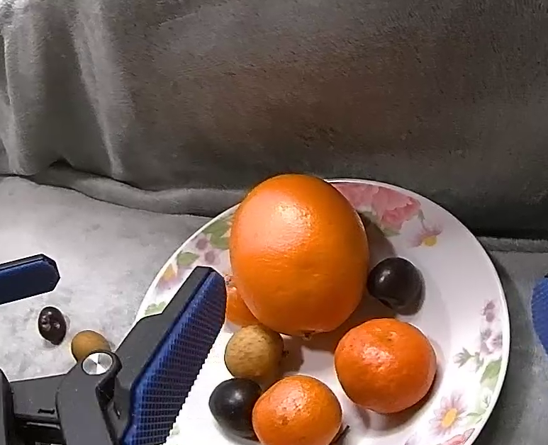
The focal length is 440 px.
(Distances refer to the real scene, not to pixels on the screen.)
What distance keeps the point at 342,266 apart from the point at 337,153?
0.068 meters

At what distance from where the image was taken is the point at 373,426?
0.170 m

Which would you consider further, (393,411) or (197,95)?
(197,95)

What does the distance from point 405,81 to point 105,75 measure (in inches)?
7.04

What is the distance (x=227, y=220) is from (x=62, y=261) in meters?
0.172

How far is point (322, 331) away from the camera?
19.3cm

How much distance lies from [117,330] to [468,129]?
235 millimetres

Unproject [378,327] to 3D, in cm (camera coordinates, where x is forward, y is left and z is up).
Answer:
(17.0, -4.1, -4.3)

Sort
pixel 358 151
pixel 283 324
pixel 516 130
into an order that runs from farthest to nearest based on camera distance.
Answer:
pixel 358 151
pixel 283 324
pixel 516 130

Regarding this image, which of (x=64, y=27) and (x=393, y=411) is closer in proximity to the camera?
(x=393, y=411)

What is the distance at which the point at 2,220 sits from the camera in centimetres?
41.3

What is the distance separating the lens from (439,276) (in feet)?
0.628

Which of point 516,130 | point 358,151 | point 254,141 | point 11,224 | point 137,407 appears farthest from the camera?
point 11,224

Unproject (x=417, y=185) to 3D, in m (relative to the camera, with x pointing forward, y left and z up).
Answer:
(0.211, -0.072, 0.018)

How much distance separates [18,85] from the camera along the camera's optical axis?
297 mm

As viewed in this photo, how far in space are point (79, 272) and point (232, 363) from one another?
0.582 feet

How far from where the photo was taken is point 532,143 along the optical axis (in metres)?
0.159

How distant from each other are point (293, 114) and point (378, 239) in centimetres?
7.7

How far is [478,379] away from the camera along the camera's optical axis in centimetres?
14.7

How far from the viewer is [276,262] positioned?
0.593ft

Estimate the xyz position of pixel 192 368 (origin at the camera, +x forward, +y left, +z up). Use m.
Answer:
(0.101, 0.021, -0.036)

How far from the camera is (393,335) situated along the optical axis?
165mm

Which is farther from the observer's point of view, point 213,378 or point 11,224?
point 11,224
